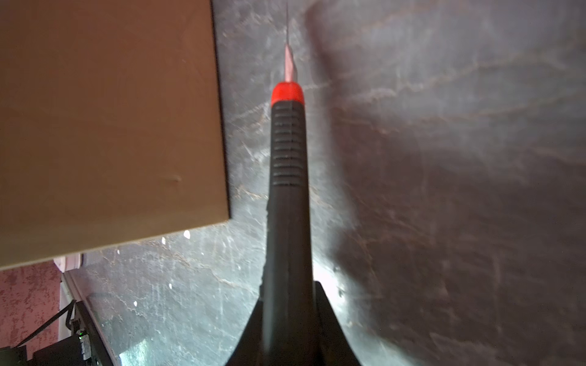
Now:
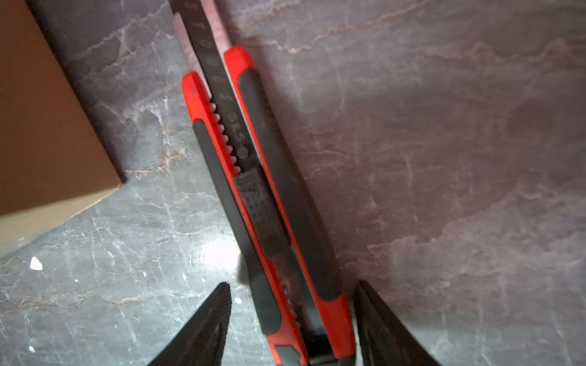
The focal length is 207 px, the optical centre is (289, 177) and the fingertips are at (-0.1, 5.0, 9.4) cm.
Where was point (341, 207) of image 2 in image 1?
[407, 280]
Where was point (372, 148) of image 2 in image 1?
[452, 234]
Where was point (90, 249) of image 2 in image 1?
[214, 236]
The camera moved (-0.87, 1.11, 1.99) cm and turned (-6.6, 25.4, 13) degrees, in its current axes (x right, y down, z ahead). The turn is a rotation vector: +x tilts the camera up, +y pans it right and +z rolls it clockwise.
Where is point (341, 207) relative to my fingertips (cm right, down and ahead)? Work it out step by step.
Same point in image 1: (407, 280)
Lens distortion: small
With the camera's turn undone = (407, 280) rotated by (6.6, -25.4, -13) degrees = (316, 225)
Parallax in x = 316 - 341 = -25 px
Pixels from centre = 316 - 289 = 27 px
Depth = (focal length × move right - pixels from centre × move ahead) / parallax = (207 × (-0.87) - 27 × 1.99) / (-25) = (-180.09 - 53.73) / (-25) = -233.82 / (-25) = 9.4 cm
Right of the camera = (x - centre x) × depth / focal length = (341 - 289) × 9.4 / 207 = 2.4 cm
Down from the camera = (y - centre y) × depth / focal length = (207 - 177) × 9.4 / 207 = 1.4 cm
From the fingertips = (right, down, depth) - fingertips = (2.4, 1.4, 9.4) - (-0.1, 5.0, 9.4) = (2.5, -3.6, 0.0) cm
If I closed now, would that point be between the fingertips? no
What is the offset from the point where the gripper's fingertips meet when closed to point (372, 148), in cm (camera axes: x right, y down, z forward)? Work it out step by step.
Same point in image 1: (452, 234)
Lens distortion: small
With the camera's turn undone = (452, 234) rotated by (6.6, -25.4, -13) degrees = (339, 179)
Parallax in x = 339 - 372 = -33 px
Pixels from centre = 339 - 289 = 50 px
Depth = (focal length × move right - pixels from centre × move ahead) / parallax = (207 × (-0.87) - 50 × 1.99) / (-33) = (-180.09 - 99.5) / (-33) = -279.59 / (-33) = 8.5 cm
Right of the camera = (x - centre x) × depth / focal length = (372 - 289) × 8.5 / 207 = 3.4 cm
Down from the camera = (y - centre y) × depth / focal length = (148 - 177) × 8.5 / 207 = -1.2 cm
From the fingertips = (right, down, depth) - fingertips = (3.4, -1.2, 8.5) - (-0.1, 5.0, 9.4) = (3.5, -6.2, -0.9) cm
If I closed now, would that point be between the fingertips? no
